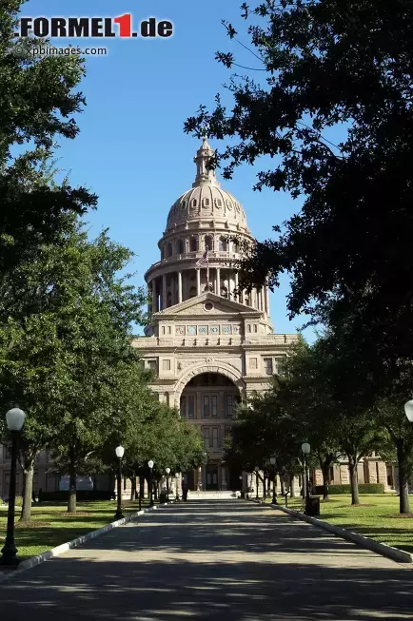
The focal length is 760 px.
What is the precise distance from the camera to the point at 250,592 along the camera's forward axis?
471 inches

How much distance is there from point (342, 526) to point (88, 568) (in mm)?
14798

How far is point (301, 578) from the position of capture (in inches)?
540

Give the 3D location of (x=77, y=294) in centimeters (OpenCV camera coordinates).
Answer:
(-466, -58, 2750)

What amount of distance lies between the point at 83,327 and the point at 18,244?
12.5 metres

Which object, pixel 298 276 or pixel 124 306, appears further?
pixel 124 306

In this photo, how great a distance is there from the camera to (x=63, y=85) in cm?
1602

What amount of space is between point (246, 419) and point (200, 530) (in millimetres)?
33911

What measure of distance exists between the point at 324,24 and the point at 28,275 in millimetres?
15118

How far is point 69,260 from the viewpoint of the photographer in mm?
27172

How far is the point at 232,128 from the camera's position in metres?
14.0

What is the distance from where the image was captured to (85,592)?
39.8 feet

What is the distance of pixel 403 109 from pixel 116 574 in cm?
988

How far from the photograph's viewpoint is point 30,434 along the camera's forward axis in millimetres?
31547

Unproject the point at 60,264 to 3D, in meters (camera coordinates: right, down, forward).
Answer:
(-5.12, -1.60, 26.67)

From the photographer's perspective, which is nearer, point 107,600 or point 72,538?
point 107,600

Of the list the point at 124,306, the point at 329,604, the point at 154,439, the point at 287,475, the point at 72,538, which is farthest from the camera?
the point at 287,475

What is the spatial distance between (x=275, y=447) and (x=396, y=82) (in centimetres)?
4580

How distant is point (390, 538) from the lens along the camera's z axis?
2228cm

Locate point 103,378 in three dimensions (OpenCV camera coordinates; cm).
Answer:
(-435, 289, 3206)

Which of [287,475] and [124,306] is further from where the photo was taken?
[287,475]

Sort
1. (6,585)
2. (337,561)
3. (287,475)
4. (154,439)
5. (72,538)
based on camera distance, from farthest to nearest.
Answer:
(287,475)
(154,439)
(72,538)
(337,561)
(6,585)

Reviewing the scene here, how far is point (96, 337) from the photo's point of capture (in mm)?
30172
